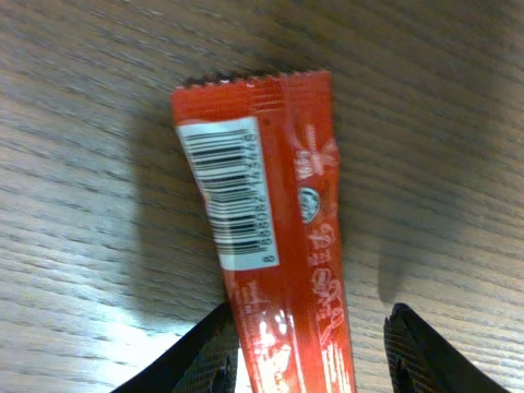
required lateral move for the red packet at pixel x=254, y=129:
Left.
